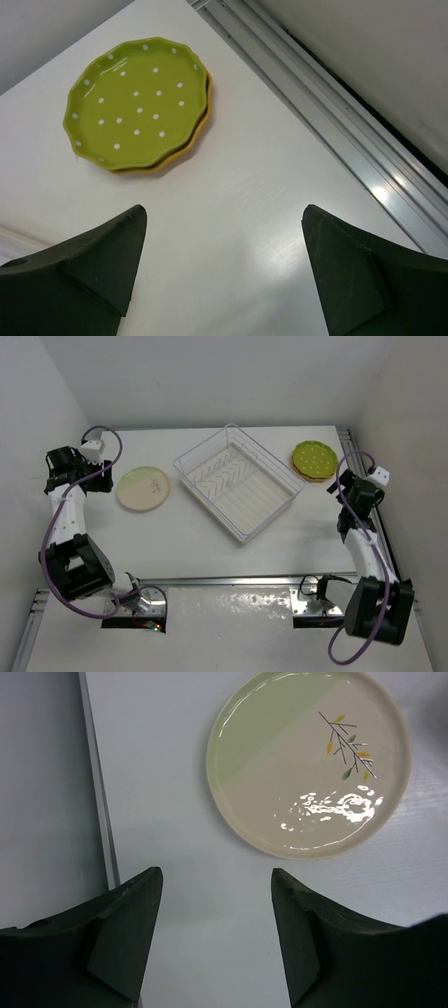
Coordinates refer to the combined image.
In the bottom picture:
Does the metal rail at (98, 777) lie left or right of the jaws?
left
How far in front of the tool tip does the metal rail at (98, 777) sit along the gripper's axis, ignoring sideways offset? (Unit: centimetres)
19.1 centimetres
